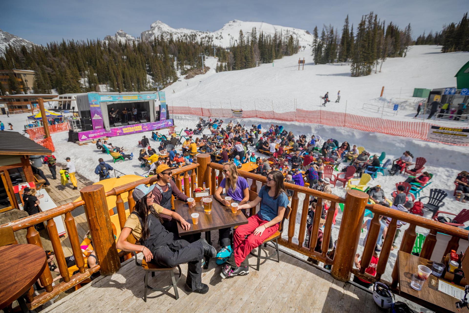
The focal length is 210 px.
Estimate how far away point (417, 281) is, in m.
1.830
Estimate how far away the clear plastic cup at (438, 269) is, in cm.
192.5
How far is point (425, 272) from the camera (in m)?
1.865
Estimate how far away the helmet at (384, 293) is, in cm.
234.6
